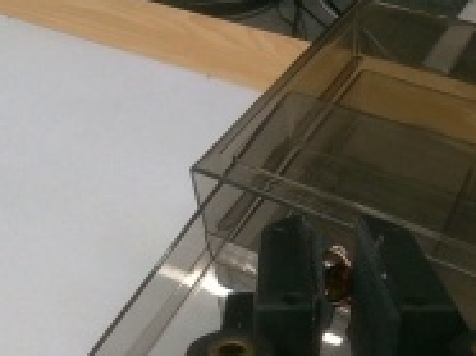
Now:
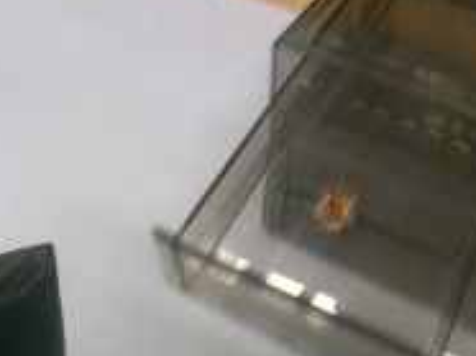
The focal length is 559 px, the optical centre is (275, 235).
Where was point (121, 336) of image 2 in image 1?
out of view
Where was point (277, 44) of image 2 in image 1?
[194, 169]
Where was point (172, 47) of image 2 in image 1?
[153, 138]
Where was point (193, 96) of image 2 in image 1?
[168, 187]
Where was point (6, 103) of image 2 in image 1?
out of view
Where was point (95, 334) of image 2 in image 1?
out of view
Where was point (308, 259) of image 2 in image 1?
out of view
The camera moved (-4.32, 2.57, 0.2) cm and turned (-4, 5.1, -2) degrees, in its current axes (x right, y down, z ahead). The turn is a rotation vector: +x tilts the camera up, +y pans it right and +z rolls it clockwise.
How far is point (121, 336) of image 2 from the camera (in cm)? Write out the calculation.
Same point in image 1: out of view, so can't triangulate
Depth ≈ 23.0 cm
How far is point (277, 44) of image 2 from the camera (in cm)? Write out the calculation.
Same point in image 1: (194, 169)
Lens distortion: small
Corrected for the turn = (194, 169) rotated by (4, -5.1, 2) degrees = (144, 124)
Disparity in x = 144 − 277 = -133 px
Pixels from centre = 144 − 275 = -131 px
Depth = (focal length × move right − pixels from centre × move ahead) ÷ disparity = (559 × (-4.32) − (-131) × 0.2) ÷ (-133) = (-2414.88 − (-26.2)) ÷ (-133) = -2388.68 ÷ (-133) = 18.0 cm
